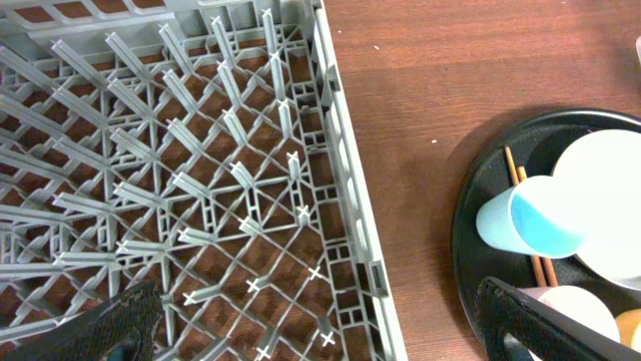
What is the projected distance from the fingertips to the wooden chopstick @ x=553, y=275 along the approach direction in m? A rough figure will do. 0.21
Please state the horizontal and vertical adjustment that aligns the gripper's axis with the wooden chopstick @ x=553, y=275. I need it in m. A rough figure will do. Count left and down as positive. [-0.27, 0.19]
